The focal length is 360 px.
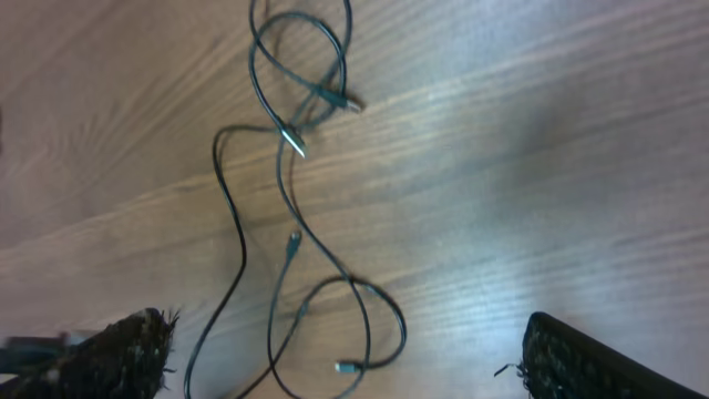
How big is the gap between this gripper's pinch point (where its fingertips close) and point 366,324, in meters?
0.329

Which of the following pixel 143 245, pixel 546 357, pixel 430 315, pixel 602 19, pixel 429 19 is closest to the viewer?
pixel 546 357

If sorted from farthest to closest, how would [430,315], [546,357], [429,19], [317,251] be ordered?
[317,251], [430,315], [429,19], [546,357]

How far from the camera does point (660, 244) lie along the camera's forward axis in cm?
27.2

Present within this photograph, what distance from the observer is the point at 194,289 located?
1.645 ft

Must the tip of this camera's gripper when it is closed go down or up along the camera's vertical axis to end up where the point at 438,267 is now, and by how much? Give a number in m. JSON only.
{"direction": "down", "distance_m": 0.033}

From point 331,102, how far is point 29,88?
469mm

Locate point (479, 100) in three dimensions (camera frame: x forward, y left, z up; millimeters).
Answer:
(289, -103, 79)

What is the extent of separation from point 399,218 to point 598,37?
0.208m

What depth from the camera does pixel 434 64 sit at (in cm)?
29.3

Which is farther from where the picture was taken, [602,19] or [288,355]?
[288,355]

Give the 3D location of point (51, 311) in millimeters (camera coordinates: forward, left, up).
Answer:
(689, 580, -220)

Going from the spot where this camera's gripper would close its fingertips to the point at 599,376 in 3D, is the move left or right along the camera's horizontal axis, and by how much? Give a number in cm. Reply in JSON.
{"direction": "right", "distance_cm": 4.7}

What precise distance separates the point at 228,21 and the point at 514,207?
31.9 cm

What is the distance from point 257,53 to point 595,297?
1.239ft

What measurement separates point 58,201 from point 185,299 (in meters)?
0.268

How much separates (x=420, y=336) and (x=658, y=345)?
202mm

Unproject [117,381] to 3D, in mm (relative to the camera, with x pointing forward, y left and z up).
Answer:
(78, 51, -40)

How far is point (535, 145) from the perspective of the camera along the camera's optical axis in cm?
28.4

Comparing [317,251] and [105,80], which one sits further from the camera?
[105,80]

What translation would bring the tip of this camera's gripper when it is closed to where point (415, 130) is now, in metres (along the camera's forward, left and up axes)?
(0.221, -0.057, 0.094)

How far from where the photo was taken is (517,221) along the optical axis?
30.7 centimetres

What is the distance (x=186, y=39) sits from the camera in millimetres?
376

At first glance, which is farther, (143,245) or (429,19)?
(143,245)

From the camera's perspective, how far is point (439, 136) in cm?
31.0

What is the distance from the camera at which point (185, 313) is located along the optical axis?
1.726ft

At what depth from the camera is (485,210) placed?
0.314 meters
